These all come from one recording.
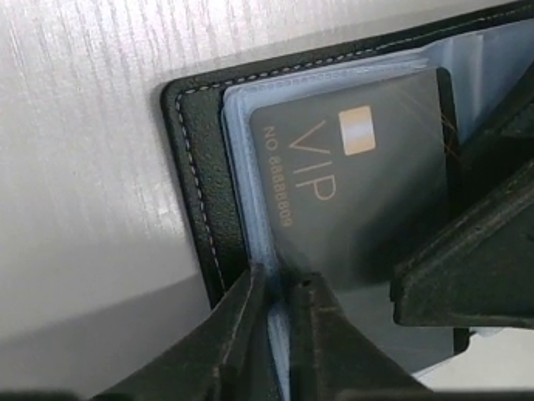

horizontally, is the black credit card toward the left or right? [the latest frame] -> Right
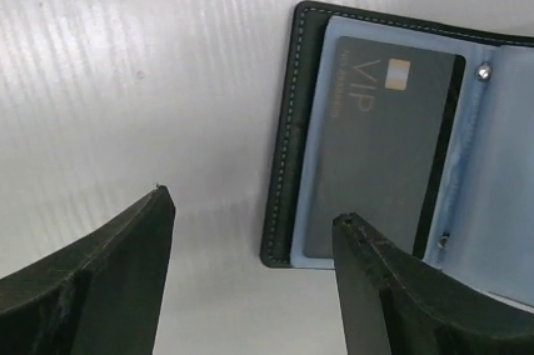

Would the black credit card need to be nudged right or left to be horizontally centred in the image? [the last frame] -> Left
